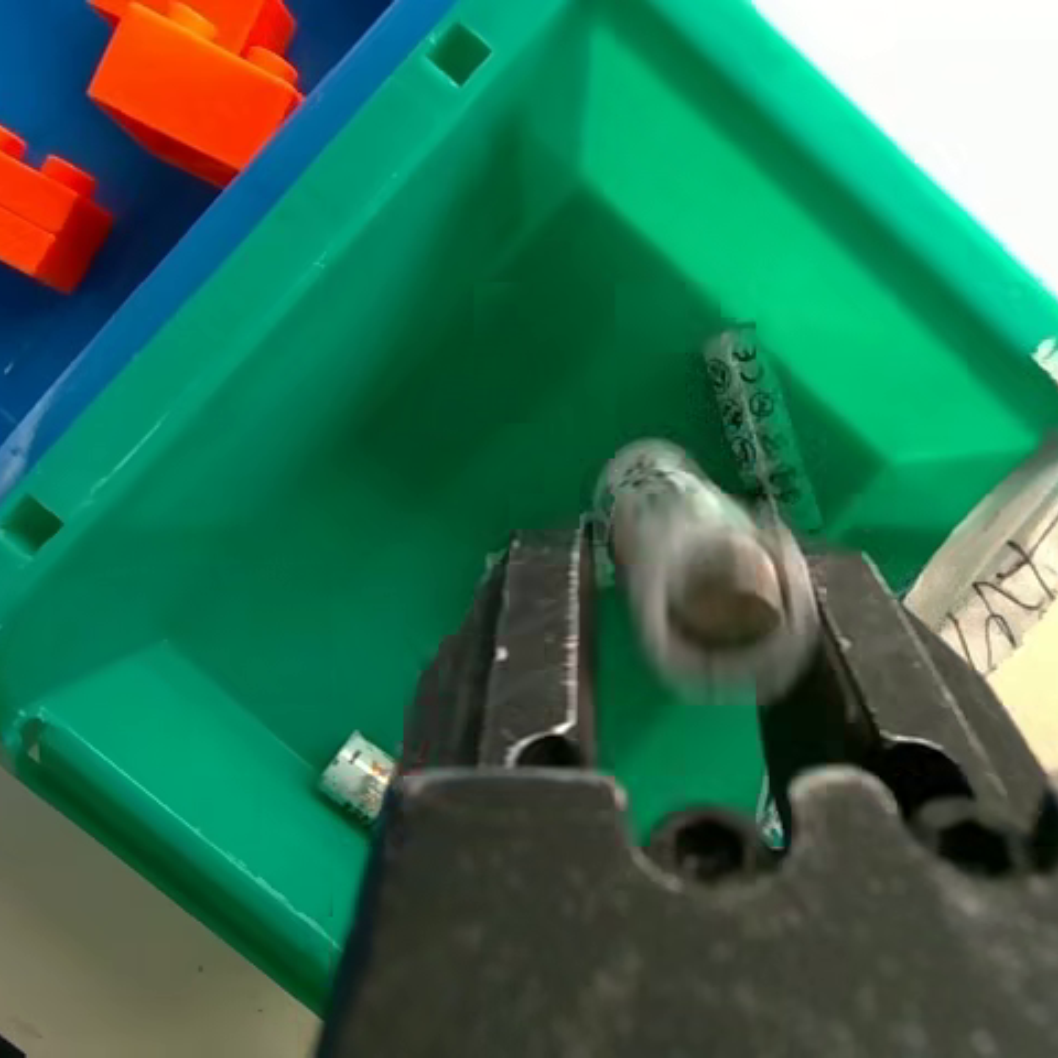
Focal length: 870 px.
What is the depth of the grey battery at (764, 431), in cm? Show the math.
True span ≈ 1.4 cm
Edges: (727, 443), (790, 423)
Apparent span = √((790 - 727)² + (443 - 423)²) = 66 px
Depth = focal length · true span / apparent span = 870 · 1.4 / 66 = 18.5 cm
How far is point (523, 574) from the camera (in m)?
0.083
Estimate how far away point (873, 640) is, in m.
0.075
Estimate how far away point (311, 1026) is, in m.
0.176
